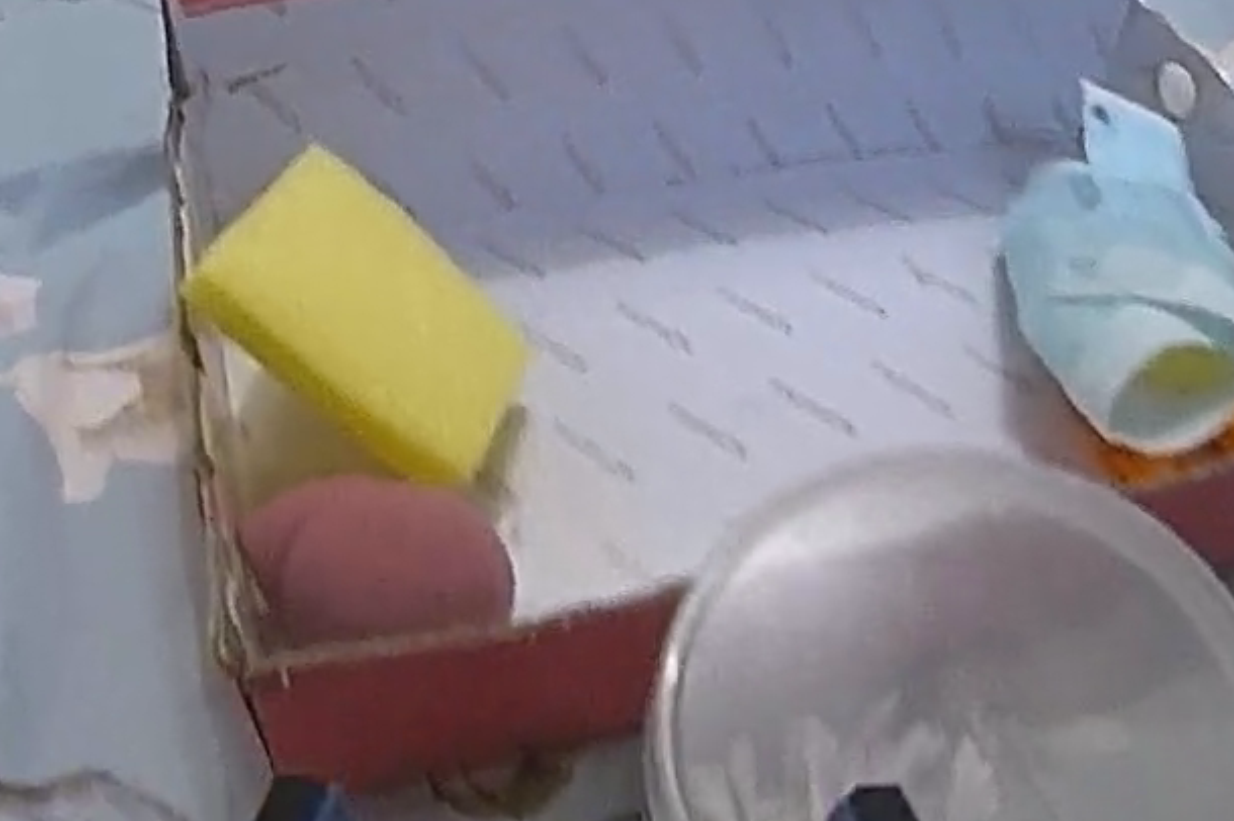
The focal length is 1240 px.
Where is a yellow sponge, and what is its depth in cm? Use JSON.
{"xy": [330, 286], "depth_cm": 23.7}
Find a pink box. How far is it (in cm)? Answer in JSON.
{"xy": [735, 138], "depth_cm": 34.4}
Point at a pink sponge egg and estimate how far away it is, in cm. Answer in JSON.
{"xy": [353, 559], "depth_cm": 21.8}
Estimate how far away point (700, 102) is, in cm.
33.0
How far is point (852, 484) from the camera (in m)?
0.177
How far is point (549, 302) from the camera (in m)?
0.311
